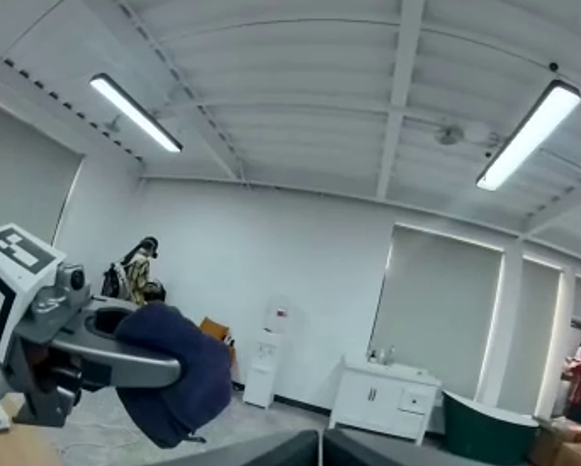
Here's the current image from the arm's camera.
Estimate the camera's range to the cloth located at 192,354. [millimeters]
approx. 188 millimeters
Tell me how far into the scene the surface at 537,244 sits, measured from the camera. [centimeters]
approx. 260.0 centimeters
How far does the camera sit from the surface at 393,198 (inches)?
approx. 116.0 inches
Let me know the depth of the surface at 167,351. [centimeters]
approx. 18.0 centimeters
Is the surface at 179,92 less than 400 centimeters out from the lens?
yes
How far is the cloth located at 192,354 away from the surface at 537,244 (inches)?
approx. 162.9 inches
